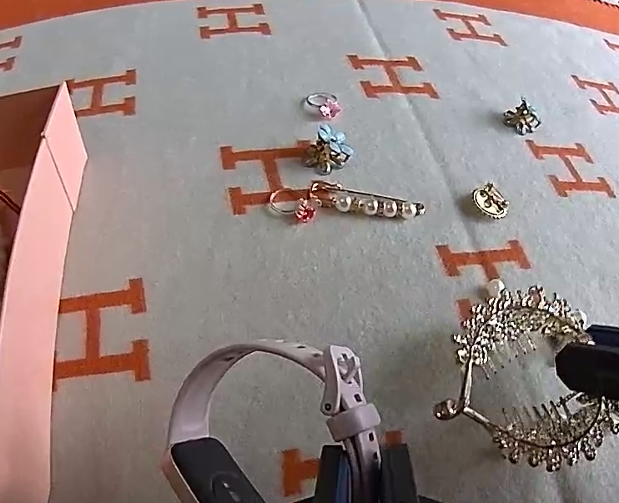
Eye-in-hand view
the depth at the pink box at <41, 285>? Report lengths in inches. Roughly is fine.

around 7in

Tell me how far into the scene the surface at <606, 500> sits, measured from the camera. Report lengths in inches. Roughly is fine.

around 7in

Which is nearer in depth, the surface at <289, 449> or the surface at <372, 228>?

the surface at <289, 449>

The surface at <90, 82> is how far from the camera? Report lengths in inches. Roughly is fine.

around 11in

